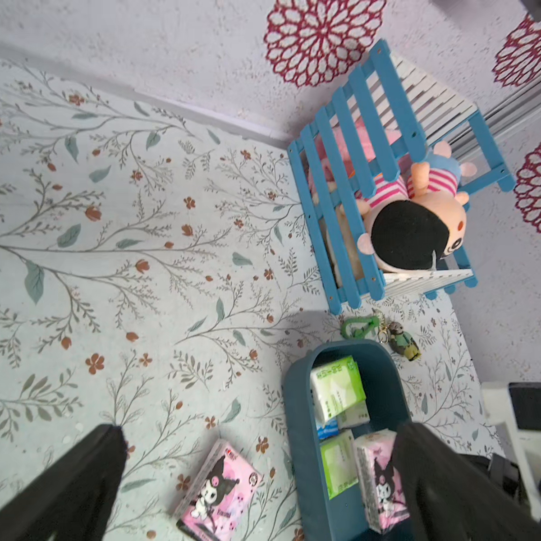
- What depth would a depth sensor at the camera report for the pink pack at pixel (209, 511)?
- ~10.7 inches
- What depth would a depth sensor at the camera report for the dark teal storage box at pixel (326, 511)?
- ~11.8 inches
- I need to line up with the pink pack at pixel (209, 511). How far sideways?
- left: 2.1 inches
